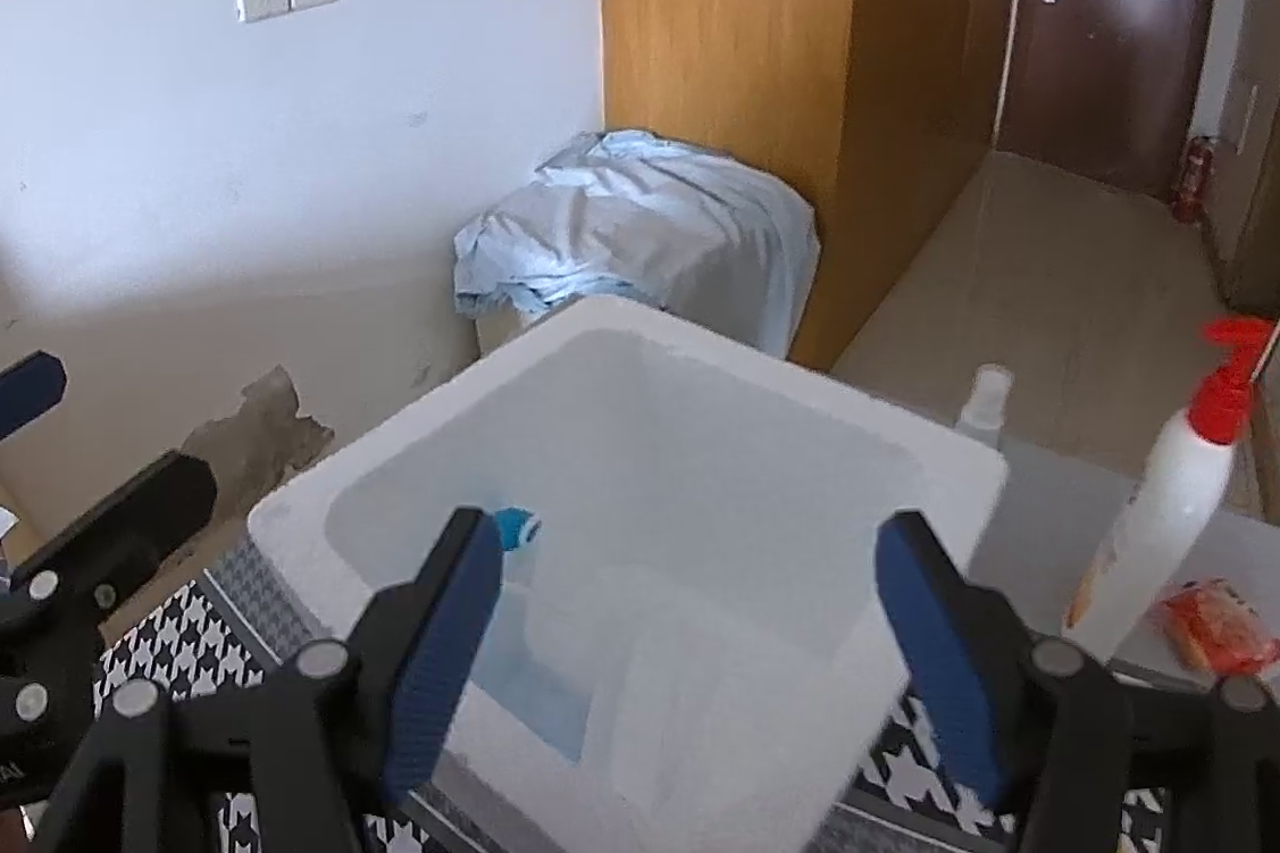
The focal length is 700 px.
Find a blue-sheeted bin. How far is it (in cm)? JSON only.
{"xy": [642, 237], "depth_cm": 123.1}
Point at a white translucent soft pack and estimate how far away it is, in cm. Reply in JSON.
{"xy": [699, 669], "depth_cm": 29.5}
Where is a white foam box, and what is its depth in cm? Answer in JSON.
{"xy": [415, 465], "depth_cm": 21.4}
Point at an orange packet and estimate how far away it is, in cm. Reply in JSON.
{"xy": [1215, 629], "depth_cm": 28.0}
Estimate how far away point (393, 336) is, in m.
1.272
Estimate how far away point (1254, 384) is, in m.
1.591
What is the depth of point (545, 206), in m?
1.340
